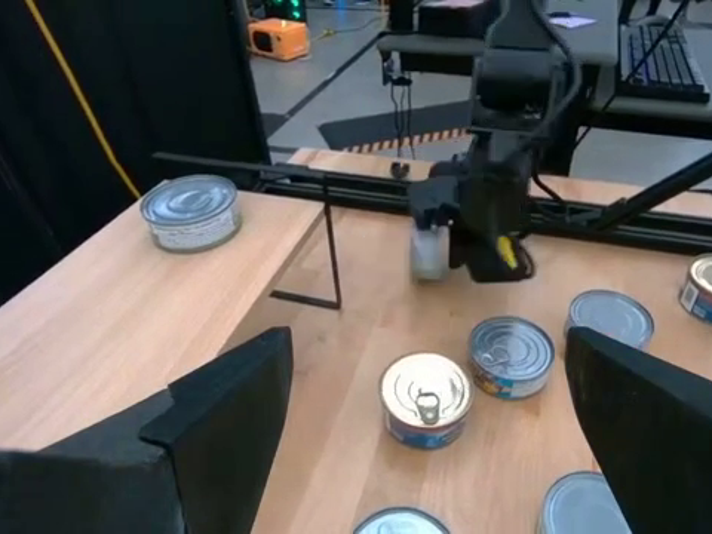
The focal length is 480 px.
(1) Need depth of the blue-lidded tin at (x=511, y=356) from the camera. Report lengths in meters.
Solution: The camera is 0.481 m from the blue-lidded tin at (x=511, y=356).
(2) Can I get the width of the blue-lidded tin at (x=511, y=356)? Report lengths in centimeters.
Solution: I'd say 8.4 cm.
